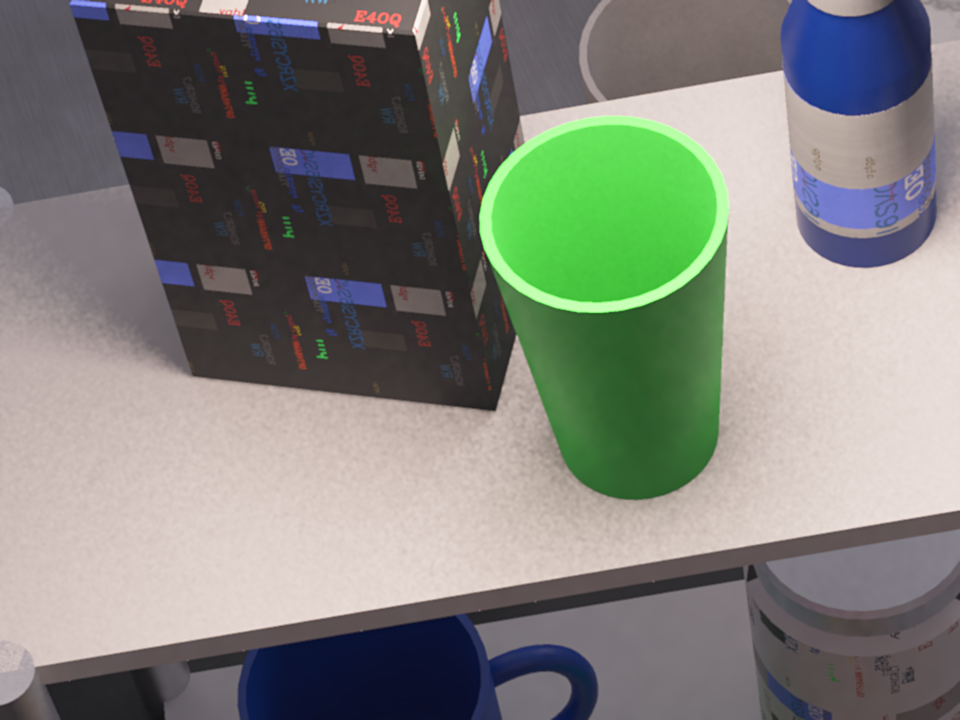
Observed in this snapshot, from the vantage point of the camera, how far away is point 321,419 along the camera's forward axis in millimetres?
1028

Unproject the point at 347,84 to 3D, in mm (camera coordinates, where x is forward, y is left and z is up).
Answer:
(908, 35, 73)

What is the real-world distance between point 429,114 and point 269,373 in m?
0.147

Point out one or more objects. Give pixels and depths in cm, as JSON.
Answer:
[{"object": "box", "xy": [318, 185], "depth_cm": 94.8}]

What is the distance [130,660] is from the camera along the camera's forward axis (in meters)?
0.992

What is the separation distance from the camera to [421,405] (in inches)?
40.39

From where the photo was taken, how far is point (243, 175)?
3.123ft

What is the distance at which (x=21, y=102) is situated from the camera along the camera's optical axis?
2742 millimetres

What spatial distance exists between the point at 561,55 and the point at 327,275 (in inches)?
68.26

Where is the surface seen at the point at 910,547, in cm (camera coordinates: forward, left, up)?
(113.9, -14.2, -6.2)

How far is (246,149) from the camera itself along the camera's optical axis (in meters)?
0.942

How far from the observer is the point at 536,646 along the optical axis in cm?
121.6

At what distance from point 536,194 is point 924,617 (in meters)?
0.259

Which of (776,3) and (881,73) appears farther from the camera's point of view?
(776,3)

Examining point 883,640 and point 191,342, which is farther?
point 883,640

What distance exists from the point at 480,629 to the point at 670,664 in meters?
0.075

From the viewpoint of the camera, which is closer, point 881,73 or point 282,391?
point 881,73

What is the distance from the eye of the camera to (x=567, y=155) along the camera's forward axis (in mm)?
950
